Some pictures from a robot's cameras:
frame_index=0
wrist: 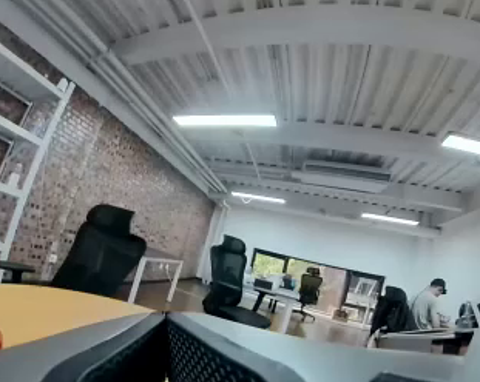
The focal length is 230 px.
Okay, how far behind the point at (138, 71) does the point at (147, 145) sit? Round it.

0.8 meters.

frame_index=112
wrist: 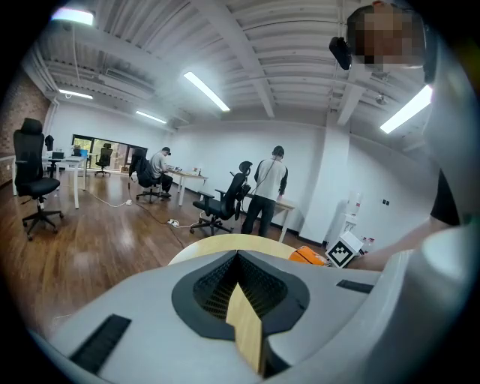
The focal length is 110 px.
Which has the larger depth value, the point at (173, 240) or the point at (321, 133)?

The point at (321, 133).

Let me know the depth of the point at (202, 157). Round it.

3.6 meters.

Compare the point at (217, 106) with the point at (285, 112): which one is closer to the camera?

The point at (285, 112).

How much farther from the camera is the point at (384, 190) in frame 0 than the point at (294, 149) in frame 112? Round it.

2.0 meters.

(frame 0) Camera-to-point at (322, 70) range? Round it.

2.2 meters.

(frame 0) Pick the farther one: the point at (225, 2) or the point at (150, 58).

The point at (150, 58).

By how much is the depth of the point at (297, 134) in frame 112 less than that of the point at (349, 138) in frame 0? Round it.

0.7 meters.

